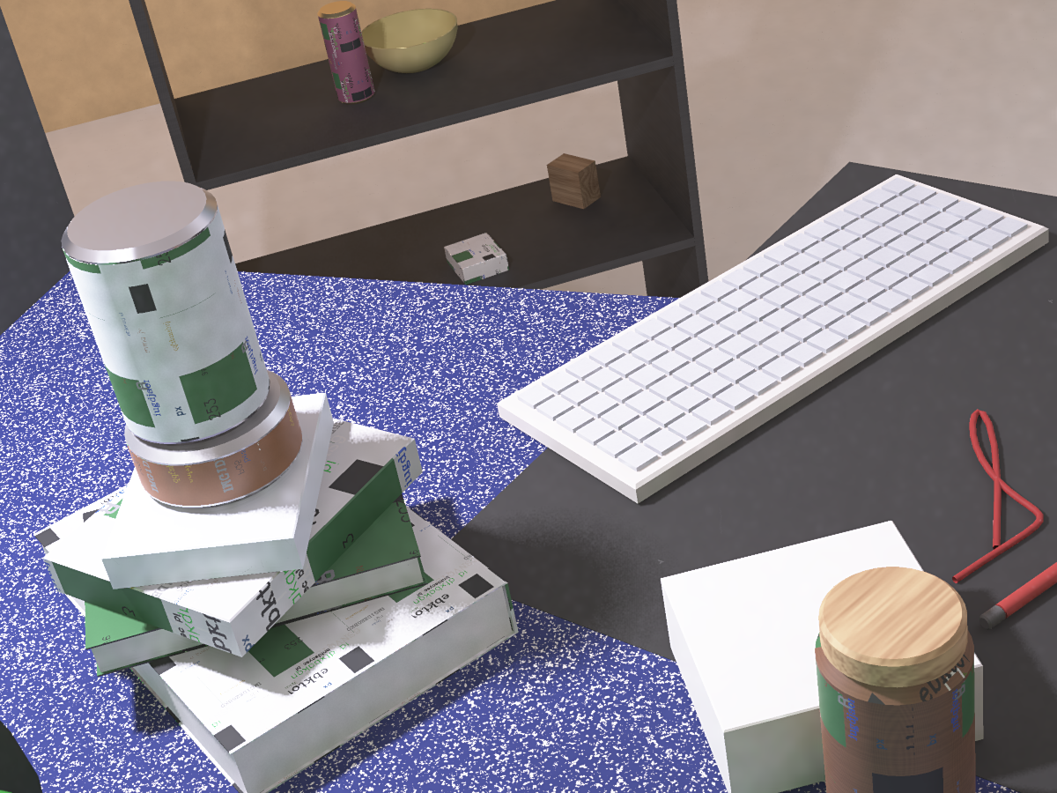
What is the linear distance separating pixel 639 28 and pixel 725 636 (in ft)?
5.697

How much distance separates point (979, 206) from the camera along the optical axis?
1.113 metres

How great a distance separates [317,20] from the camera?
3.990m

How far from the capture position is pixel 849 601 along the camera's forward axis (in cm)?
65.8

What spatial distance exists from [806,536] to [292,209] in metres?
2.639

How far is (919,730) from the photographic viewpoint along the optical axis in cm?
64.3

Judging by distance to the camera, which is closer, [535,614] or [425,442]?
[535,614]

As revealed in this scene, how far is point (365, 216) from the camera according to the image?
3.328 meters

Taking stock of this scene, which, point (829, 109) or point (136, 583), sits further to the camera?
point (829, 109)

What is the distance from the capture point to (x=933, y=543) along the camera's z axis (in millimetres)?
865

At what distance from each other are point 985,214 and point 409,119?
1264mm

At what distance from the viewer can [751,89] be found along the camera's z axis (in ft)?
11.577

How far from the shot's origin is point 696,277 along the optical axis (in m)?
2.492

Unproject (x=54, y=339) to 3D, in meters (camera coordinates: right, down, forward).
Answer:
(-0.341, -0.041, 1.194)

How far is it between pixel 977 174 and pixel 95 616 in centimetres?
252.2

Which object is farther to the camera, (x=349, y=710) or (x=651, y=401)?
(x=651, y=401)

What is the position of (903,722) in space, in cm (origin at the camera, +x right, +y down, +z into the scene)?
(14.5, 12.6, 64.1)
